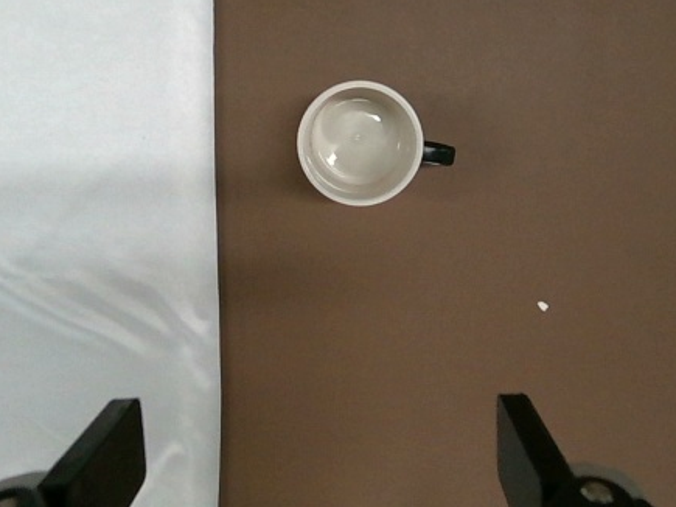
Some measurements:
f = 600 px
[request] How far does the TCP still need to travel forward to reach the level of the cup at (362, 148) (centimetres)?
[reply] 39
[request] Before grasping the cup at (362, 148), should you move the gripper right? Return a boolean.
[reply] True
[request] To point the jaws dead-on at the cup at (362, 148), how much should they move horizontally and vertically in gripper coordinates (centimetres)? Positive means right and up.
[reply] (2, 5)
